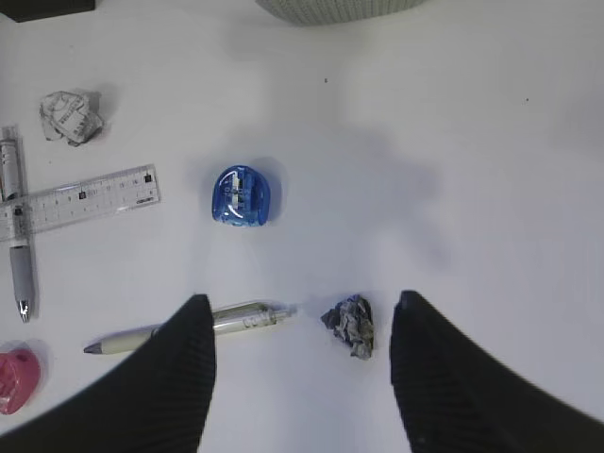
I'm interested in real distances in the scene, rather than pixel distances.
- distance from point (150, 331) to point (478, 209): 23.1 centimetres
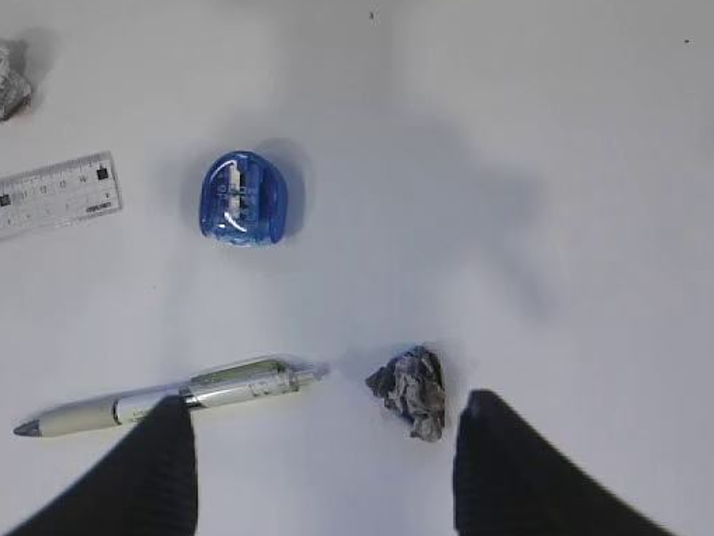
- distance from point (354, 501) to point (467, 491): 19.8 centimetres
